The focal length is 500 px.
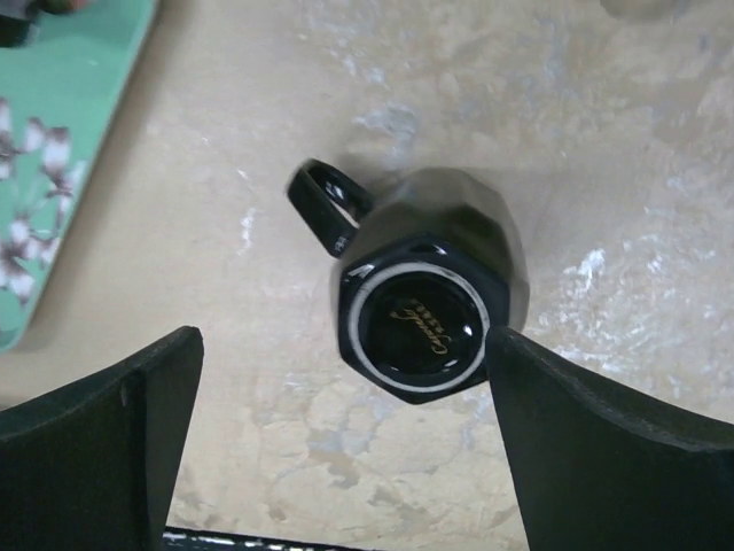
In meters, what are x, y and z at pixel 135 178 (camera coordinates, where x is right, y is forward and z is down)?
(-0.138, 0.292, -0.058)

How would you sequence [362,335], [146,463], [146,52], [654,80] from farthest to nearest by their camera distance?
[146,52] > [654,80] > [362,335] > [146,463]

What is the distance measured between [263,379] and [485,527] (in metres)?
0.173

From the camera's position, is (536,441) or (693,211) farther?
(693,211)

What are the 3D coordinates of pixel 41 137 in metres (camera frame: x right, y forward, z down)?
(-0.195, 0.290, -0.083)

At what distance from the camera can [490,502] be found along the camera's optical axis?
0.315 m

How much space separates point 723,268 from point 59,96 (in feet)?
1.207

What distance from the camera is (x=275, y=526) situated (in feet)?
1.164

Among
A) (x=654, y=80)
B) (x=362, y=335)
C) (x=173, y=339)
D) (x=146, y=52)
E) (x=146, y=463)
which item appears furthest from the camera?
(x=146, y=52)

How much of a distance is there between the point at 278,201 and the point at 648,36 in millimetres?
195

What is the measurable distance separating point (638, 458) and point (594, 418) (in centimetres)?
1.2

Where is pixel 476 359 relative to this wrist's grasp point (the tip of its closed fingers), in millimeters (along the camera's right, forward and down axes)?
(43, 14, 10)

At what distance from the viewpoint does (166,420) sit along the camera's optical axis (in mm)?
116

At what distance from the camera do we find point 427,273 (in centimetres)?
16.0

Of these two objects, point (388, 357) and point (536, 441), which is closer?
point (536, 441)

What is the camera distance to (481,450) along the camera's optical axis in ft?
0.999

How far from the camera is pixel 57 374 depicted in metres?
0.350

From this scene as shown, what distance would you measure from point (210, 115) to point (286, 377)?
0.162 m

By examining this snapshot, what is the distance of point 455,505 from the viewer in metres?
0.320

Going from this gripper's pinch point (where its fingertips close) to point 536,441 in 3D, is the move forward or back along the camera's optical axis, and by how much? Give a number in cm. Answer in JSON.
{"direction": "back", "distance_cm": 3.8}

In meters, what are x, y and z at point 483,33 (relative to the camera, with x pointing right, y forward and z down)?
(0.054, 0.237, -0.113)

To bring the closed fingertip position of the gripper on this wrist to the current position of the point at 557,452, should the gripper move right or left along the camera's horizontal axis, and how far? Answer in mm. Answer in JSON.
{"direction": "right", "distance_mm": 45}

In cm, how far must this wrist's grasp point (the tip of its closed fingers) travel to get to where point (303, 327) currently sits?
15.6

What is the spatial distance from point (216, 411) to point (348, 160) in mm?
191

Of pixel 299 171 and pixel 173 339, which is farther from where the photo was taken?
pixel 299 171

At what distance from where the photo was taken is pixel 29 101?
285 mm

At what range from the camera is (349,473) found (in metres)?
0.328
